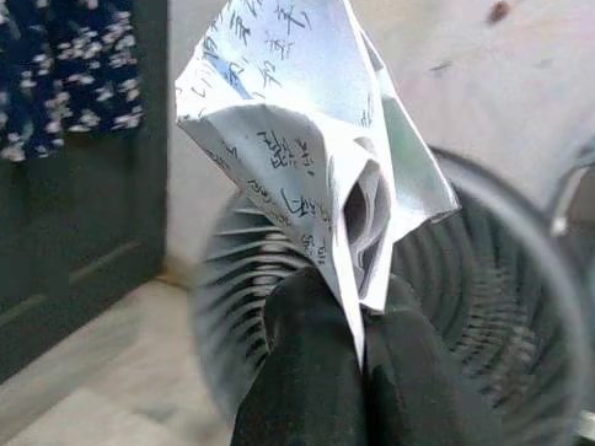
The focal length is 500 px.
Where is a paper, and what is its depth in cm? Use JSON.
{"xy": [336, 184], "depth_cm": 7.8}
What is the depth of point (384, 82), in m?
0.098
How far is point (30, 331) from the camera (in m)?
1.002
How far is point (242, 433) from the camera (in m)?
0.061
